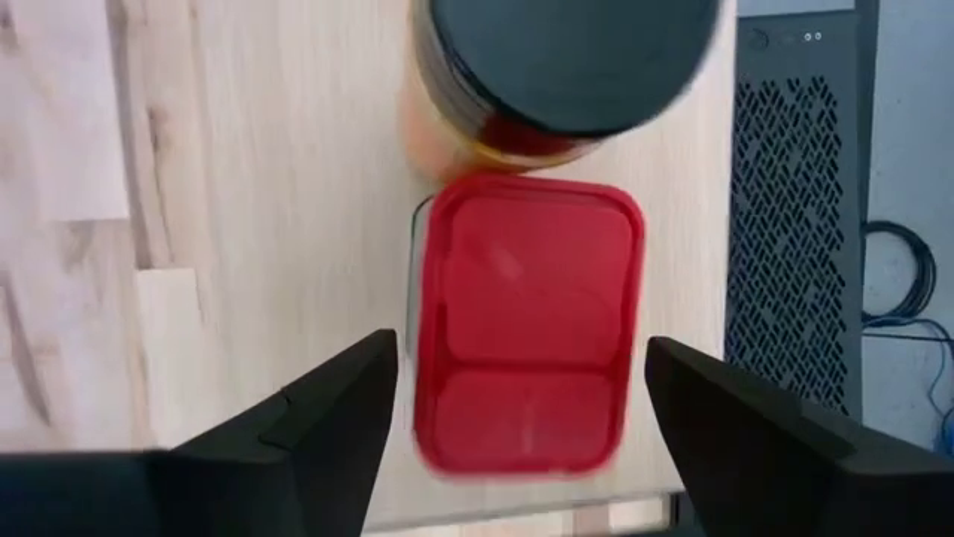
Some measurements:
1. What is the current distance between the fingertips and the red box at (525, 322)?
approx. 0.4 inches
